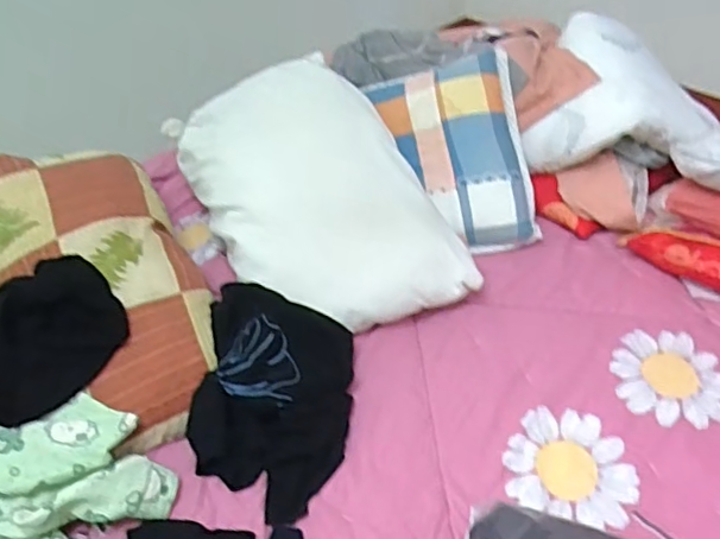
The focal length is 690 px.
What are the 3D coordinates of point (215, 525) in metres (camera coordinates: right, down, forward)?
(-0.175, 0.311, 0.833)

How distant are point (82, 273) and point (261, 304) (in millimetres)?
247

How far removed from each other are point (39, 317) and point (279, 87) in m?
0.556

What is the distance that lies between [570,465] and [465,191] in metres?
0.494

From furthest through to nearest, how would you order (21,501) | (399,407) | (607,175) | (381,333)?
(607,175) > (381,333) > (399,407) > (21,501)

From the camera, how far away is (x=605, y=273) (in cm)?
114.8

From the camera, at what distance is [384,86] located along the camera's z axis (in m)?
1.298

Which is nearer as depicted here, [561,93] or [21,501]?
[21,501]

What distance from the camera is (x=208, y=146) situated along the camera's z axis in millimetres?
1191

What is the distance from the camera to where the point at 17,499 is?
2.645 feet

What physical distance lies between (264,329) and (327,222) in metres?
0.192

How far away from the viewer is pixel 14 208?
101.4 cm

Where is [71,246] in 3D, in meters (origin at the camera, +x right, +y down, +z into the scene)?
(-0.410, -0.033, 0.976)

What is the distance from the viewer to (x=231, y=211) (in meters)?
1.099

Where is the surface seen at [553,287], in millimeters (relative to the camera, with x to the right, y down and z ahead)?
(318, 30, 1131)

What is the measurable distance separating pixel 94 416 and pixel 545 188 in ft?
2.717

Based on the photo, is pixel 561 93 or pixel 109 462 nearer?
pixel 109 462

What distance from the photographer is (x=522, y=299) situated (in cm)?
111.9

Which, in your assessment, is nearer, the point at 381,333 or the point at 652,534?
the point at 652,534

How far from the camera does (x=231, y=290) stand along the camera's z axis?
3.336 ft

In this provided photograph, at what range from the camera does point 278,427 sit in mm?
889

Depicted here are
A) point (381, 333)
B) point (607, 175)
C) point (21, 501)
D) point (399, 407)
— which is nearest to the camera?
point (21, 501)

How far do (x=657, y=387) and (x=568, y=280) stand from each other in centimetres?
23.9
